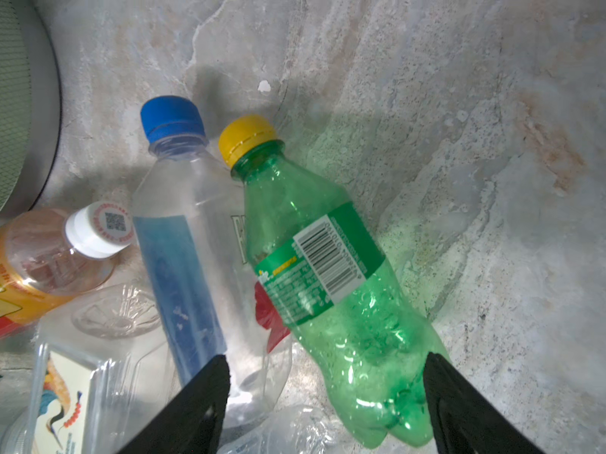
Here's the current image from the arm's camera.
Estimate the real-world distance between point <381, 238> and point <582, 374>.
Somewhere around 0.131 m.

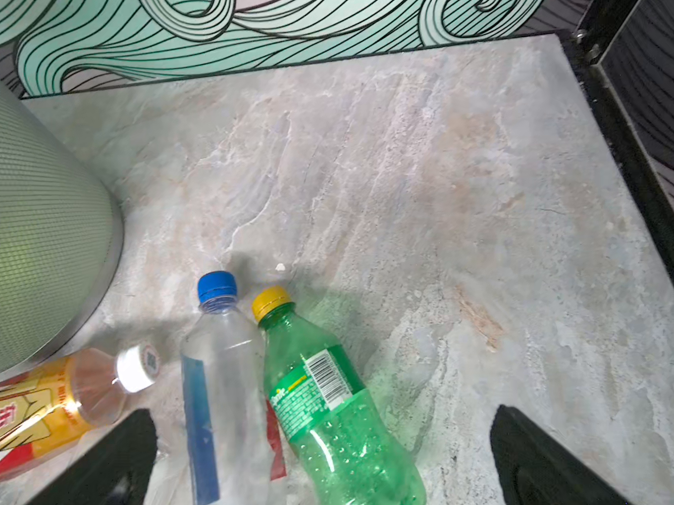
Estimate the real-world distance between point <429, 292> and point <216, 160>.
Somewhere around 0.255 m.

